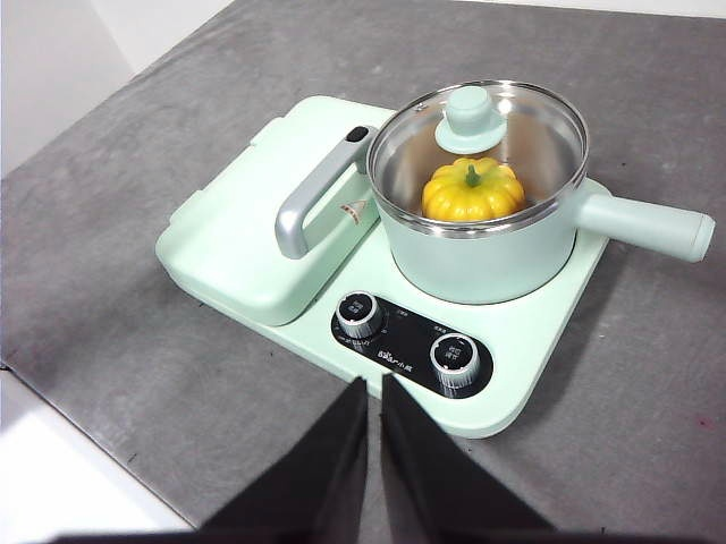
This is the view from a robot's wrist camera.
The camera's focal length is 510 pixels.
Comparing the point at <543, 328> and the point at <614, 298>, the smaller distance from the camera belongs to the point at <543, 328>.
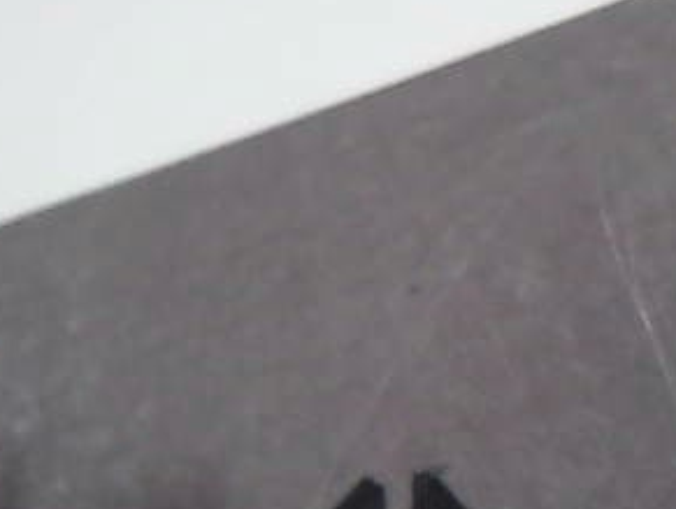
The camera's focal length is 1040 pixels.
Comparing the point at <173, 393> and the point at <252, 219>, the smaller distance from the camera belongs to the point at <173, 393>.
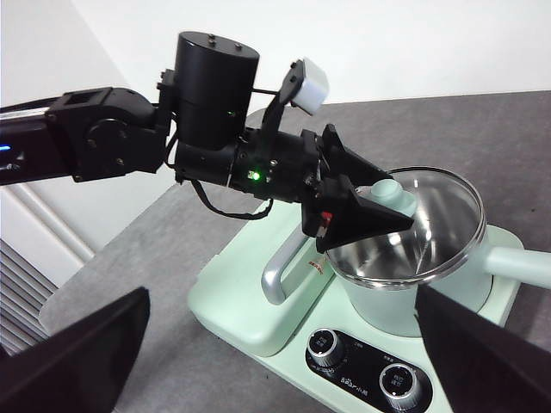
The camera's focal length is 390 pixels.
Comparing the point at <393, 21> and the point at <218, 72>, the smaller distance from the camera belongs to the point at <218, 72>.
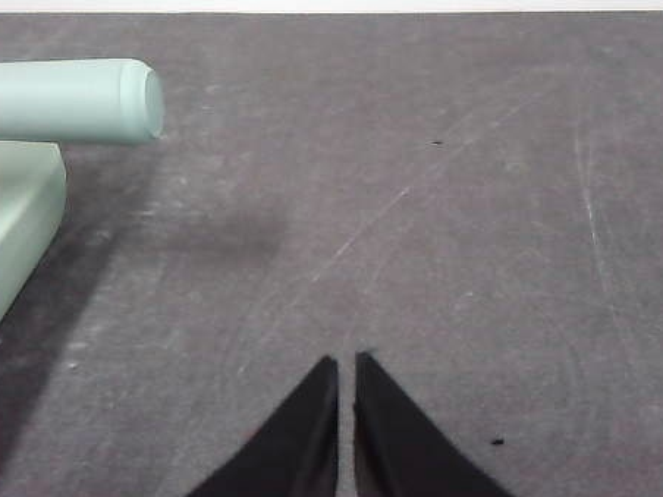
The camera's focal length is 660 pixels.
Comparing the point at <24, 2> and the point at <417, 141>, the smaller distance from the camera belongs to the point at <417, 141>.
